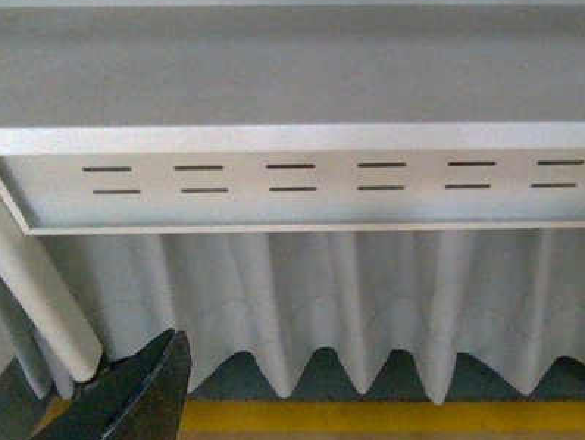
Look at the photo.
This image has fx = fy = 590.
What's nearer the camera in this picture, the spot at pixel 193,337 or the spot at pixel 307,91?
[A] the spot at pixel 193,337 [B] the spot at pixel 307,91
B
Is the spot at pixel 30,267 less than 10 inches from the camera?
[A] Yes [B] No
B
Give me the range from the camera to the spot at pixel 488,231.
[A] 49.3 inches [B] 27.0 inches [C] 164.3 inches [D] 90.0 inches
B
